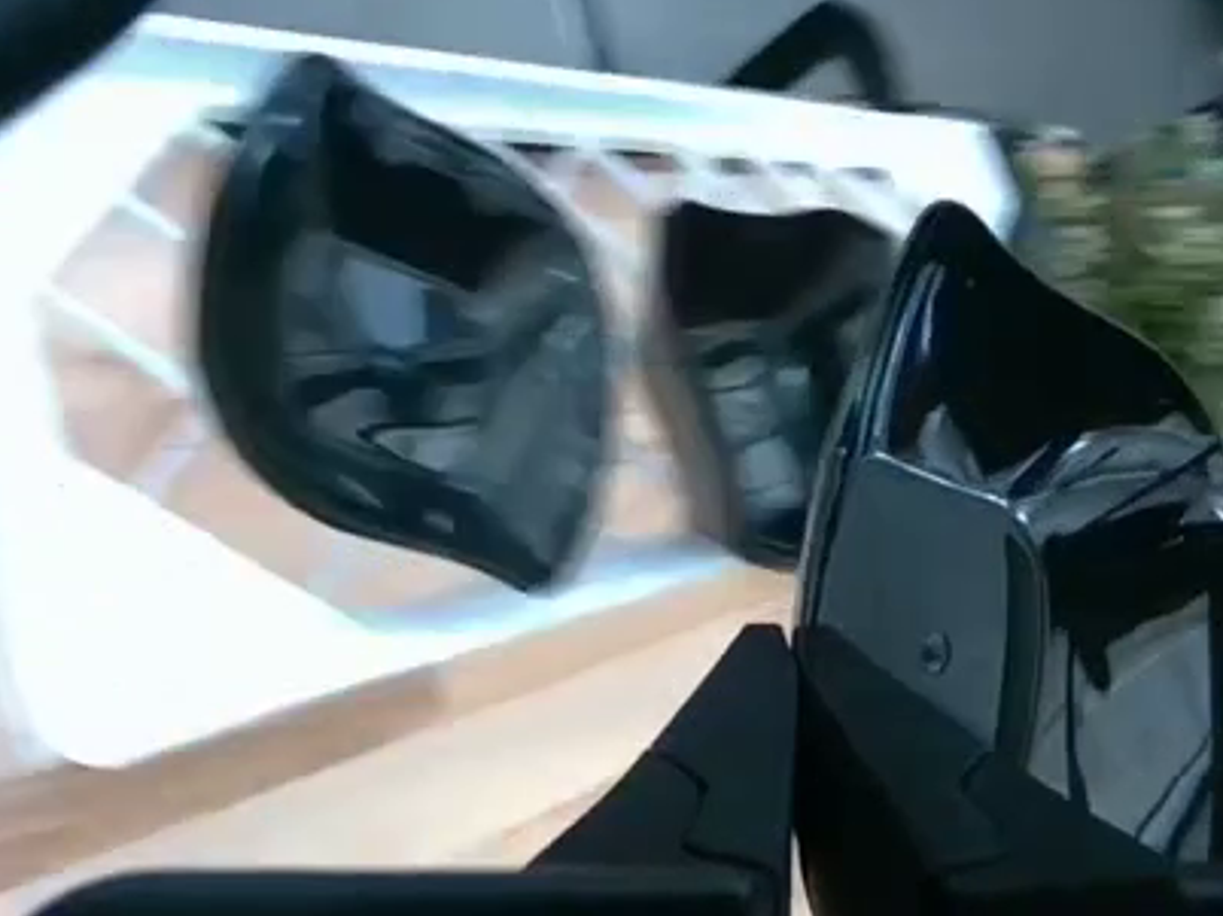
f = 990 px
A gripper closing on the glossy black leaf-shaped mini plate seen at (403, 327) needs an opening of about 3.2 in.
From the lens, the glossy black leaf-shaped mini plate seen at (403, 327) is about 8.0 in away.
